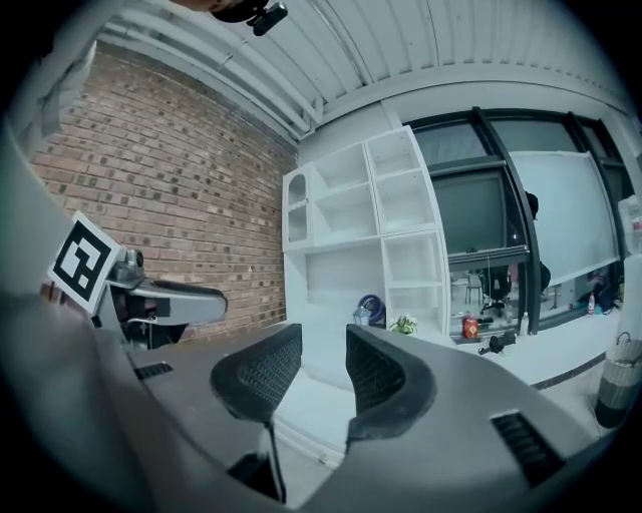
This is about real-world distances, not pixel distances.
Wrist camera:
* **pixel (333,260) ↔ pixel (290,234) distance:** 41 centimetres
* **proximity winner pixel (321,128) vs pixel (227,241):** Pixel (227,241)
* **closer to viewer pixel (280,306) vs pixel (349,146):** Pixel (349,146)
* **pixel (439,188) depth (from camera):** 115 centimetres
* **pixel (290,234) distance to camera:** 112 centimetres
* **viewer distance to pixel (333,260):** 125 centimetres
